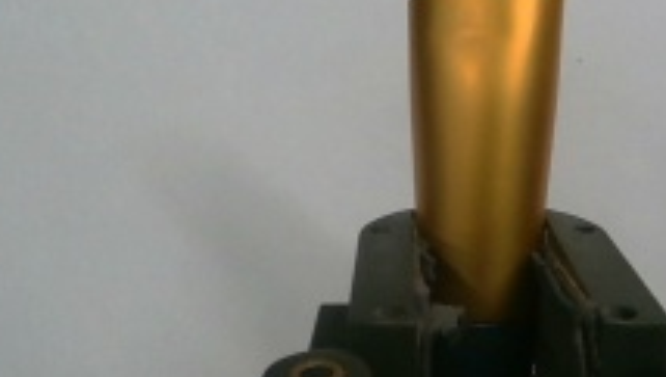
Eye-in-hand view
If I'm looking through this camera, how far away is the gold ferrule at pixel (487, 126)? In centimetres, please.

7.9 cm

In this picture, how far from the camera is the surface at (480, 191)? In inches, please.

3.1 in

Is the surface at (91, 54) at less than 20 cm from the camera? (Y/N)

N

